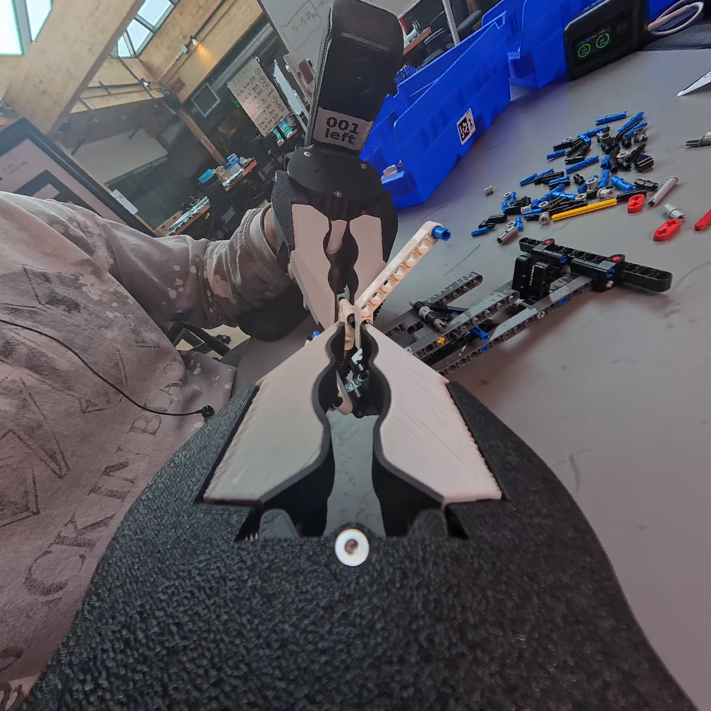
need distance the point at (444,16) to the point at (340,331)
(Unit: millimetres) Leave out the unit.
3247

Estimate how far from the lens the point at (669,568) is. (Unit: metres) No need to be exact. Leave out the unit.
0.10

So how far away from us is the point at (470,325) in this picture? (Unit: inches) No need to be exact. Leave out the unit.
7

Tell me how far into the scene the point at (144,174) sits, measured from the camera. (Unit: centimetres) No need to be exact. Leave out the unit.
499

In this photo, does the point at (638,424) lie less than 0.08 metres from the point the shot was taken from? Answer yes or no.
No

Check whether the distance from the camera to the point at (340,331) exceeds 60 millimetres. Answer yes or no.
Yes

